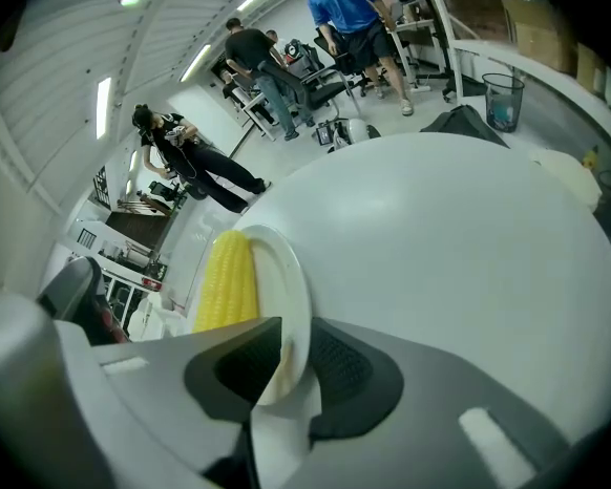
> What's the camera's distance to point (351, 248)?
~121 millimetres
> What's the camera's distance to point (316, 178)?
~173 millimetres
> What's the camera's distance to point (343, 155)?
~166 millimetres
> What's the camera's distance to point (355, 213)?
~130 millimetres
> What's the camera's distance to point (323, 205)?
~152 millimetres
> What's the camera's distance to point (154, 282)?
~2475 millimetres
